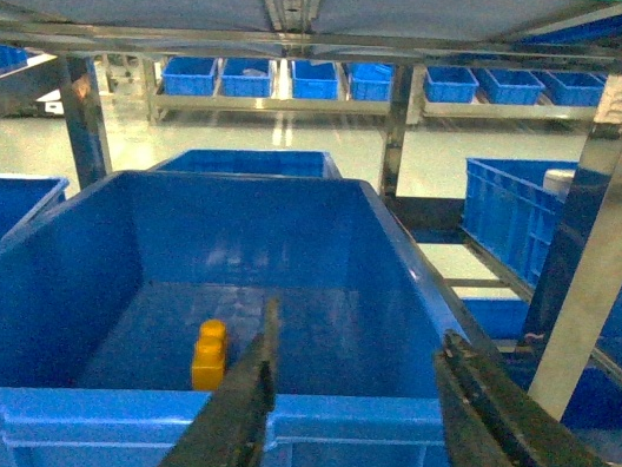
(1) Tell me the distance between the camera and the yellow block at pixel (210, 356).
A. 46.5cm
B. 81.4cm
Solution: A.
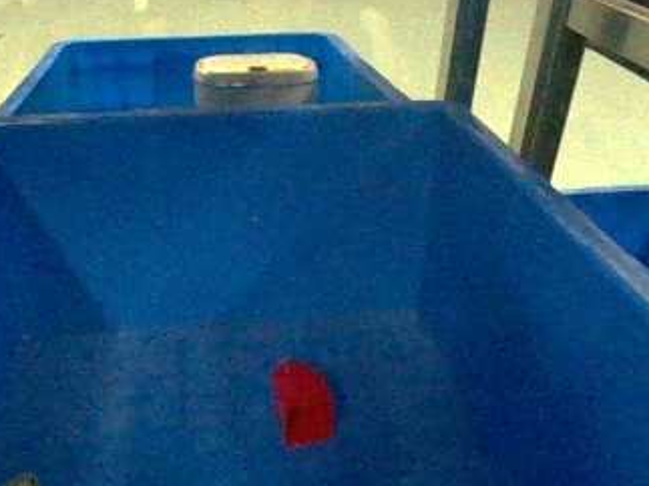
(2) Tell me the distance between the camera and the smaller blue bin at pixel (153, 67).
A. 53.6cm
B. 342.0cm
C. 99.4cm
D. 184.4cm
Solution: C.
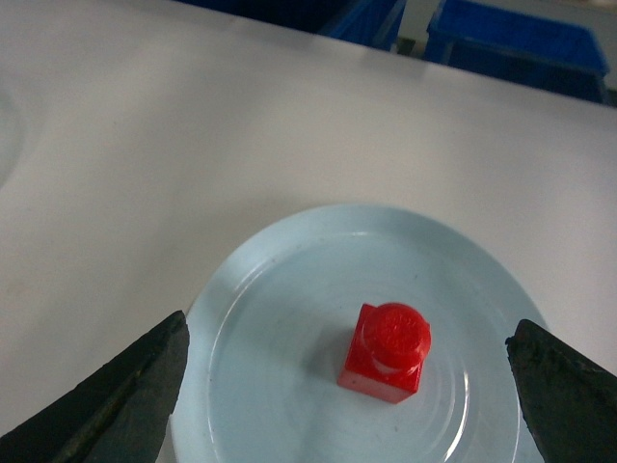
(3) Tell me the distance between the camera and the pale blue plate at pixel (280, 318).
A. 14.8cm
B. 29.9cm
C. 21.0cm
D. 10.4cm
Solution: C.
